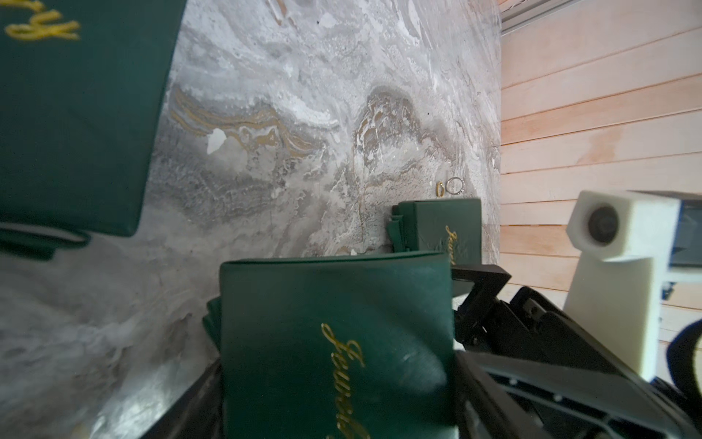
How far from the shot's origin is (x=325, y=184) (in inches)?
6.51

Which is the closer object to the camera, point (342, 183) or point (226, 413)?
point (226, 413)

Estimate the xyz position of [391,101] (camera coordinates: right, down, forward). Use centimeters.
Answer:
(4.2, -10.4, 22.3)

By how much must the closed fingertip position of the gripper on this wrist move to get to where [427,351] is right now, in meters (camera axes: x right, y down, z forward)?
(0.027, -0.012, -0.015)

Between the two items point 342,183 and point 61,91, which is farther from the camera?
point 342,183

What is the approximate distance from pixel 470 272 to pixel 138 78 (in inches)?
8.03

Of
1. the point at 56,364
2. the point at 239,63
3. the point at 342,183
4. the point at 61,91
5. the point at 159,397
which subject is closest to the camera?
the point at 61,91

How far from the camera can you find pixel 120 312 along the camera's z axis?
9.1cm

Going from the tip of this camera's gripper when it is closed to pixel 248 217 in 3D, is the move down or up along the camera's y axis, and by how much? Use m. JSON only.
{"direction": "up", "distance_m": 0.054}

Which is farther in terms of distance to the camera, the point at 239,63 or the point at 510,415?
the point at 239,63

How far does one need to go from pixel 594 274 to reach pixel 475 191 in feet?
0.992

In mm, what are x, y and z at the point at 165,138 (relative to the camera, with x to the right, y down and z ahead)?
(-73, -33, 101)

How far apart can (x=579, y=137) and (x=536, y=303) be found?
54.2cm

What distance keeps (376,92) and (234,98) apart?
0.413ft

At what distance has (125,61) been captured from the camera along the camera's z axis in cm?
6.5

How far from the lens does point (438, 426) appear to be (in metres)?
0.080

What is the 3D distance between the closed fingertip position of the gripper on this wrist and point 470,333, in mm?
139

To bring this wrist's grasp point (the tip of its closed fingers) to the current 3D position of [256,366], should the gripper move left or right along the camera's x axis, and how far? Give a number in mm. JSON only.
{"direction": "left", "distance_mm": 27}

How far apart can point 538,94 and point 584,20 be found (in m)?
0.135

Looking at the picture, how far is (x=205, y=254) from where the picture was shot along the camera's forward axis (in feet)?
0.368

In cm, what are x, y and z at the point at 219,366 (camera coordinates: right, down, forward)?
(-4.3, 4.6, 8.5)

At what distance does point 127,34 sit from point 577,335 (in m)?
0.222

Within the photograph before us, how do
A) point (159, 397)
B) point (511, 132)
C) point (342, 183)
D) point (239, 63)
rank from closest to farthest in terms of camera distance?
point (159, 397)
point (239, 63)
point (342, 183)
point (511, 132)

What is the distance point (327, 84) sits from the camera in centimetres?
16.5

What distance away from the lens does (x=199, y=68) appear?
0.358ft

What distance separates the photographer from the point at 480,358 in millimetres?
119

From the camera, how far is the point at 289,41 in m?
0.142
